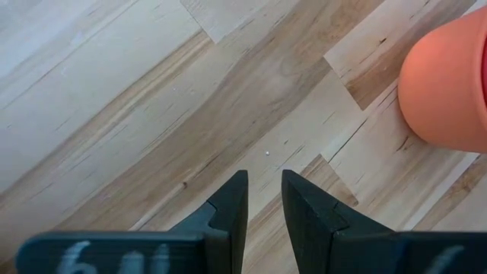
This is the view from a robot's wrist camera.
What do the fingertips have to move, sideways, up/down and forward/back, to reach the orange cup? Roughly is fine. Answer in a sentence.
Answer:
To land the fingertips on the orange cup, translate the gripper 0.09 m to the right, 0.04 m up and 0.03 m forward.
